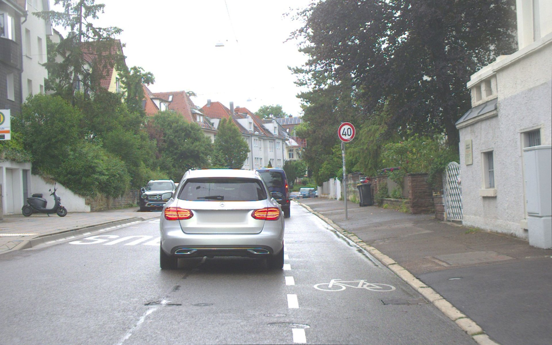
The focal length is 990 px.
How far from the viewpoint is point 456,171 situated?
22.5 m

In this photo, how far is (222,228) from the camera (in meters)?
13.0

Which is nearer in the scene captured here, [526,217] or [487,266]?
[487,266]

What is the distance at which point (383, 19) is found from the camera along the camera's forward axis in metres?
23.0

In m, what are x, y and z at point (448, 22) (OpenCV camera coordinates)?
(4.24, -3.54, 23.93)

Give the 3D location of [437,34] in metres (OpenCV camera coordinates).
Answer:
(3.66, -3.00, 22.13)

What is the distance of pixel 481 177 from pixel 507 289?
9.19 m

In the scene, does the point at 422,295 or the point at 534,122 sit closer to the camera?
the point at 422,295

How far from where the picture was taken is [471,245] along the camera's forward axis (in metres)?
16.3

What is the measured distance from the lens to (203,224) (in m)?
13.0

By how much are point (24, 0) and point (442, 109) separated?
3941cm

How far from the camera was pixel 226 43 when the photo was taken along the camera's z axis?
45.9m

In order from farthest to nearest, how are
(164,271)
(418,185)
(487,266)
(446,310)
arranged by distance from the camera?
(418,185) > (164,271) > (487,266) > (446,310)

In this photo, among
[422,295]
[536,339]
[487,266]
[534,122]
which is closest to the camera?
[536,339]

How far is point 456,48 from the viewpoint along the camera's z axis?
2262cm

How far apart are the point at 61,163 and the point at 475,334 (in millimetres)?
42763

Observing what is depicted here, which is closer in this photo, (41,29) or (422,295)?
(422,295)

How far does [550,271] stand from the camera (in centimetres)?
1150

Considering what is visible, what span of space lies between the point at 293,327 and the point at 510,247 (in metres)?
7.03

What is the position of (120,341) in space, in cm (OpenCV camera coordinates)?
(-130, 145, 836)

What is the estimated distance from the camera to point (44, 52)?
60069 mm

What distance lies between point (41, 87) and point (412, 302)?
51198 millimetres

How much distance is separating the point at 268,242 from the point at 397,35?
11155 millimetres
